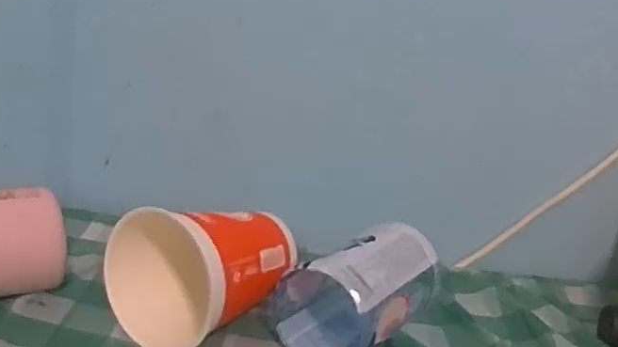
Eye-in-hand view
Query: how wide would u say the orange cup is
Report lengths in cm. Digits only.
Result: 10.4
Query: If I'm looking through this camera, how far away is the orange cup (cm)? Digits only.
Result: 33.9
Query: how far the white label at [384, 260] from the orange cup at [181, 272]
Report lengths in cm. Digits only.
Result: 12.1
